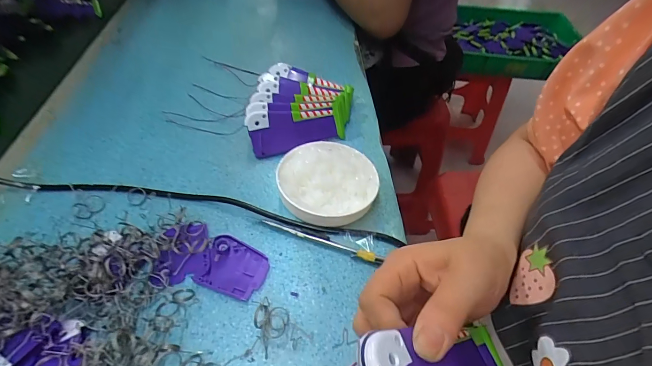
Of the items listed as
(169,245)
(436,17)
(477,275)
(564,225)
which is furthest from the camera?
(436,17)

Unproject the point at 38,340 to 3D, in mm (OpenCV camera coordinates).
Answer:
(-204, 112, 244)

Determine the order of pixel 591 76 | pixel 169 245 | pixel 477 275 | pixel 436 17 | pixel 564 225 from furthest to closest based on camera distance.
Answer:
pixel 436 17 > pixel 169 245 > pixel 591 76 > pixel 564 225 > pixel 477 275

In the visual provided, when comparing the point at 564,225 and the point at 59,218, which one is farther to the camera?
the point at 59,218

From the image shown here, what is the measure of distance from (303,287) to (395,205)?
0.141 m

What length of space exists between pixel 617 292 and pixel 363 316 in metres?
0.139

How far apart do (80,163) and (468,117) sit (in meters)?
1.698

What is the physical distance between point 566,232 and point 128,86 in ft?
1.759

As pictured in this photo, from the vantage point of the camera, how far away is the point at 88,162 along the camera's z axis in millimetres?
383

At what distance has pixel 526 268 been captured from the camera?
9.58 inches

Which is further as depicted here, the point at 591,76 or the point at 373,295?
the point at 591,76

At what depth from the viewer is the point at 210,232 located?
343mm

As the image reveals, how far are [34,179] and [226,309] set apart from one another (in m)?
0.253

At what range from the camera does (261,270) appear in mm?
316

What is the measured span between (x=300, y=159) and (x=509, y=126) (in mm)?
1280

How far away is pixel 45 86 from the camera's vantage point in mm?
562

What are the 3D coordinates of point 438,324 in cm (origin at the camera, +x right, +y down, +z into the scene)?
(6.2, 7.8, 18.9)

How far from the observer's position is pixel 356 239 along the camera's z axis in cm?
34.5

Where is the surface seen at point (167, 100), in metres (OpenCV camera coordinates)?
(-0.216, -0.113, 0.469)

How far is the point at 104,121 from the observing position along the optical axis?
0.431 metres

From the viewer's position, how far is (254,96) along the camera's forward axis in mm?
422

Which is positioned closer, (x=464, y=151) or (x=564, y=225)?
(x=564, y=225)

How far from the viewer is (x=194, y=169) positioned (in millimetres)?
392
